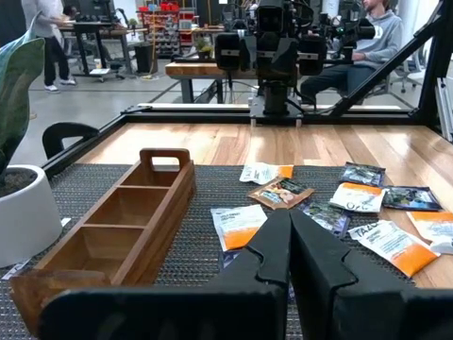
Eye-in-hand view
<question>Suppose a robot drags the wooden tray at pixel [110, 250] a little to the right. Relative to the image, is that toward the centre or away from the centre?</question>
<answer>toward the centre</answer>
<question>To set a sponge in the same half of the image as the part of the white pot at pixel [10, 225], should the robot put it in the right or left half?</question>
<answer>left</answer>
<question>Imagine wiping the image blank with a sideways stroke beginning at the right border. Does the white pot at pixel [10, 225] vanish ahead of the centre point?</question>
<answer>no</answer>
